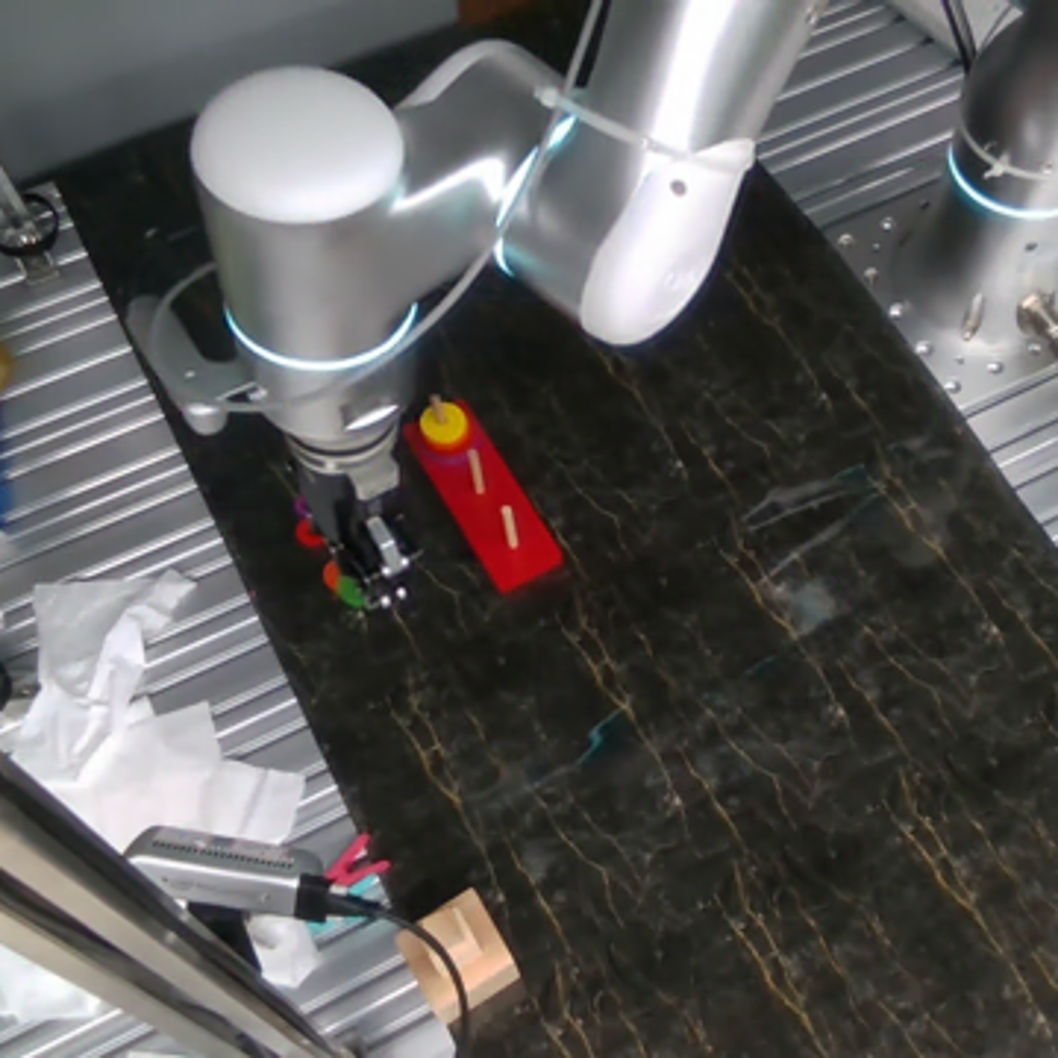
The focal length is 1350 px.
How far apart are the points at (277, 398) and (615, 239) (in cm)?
21.6
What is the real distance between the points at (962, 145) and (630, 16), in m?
0.515
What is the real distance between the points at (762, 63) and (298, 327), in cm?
26.1
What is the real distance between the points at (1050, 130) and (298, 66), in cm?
60.3
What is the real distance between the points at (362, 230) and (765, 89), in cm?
20.2
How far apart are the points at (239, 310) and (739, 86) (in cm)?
27.4
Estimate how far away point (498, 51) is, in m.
0.703
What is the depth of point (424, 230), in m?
0.667
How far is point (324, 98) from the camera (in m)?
0.595
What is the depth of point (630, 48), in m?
0.633
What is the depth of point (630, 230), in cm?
65.7
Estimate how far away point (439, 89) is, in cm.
66.6
